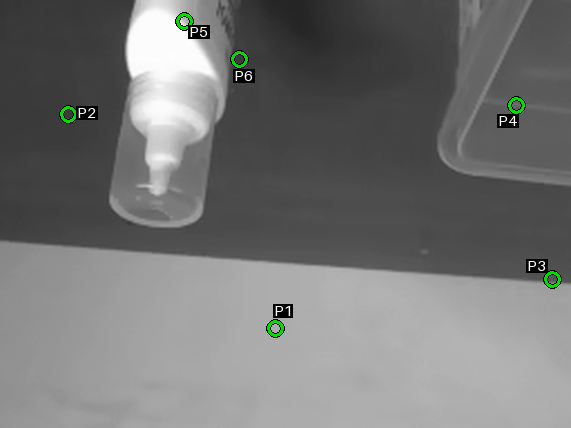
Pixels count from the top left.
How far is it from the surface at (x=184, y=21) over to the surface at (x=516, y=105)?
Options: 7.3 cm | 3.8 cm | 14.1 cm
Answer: 14.1 cm
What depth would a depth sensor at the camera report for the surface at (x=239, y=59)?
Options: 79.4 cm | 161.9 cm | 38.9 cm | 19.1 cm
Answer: 38.9 cm
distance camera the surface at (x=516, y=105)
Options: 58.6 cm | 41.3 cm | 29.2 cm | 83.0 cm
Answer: 29.2 cm
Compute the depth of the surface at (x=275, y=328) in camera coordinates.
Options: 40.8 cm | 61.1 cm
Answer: 61.1 cm
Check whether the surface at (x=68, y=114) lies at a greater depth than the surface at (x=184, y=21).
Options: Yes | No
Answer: Yes
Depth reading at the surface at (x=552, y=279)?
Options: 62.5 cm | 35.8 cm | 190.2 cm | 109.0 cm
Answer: 62.5 cm
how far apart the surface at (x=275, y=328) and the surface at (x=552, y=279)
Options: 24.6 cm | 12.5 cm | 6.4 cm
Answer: 24.6 cm
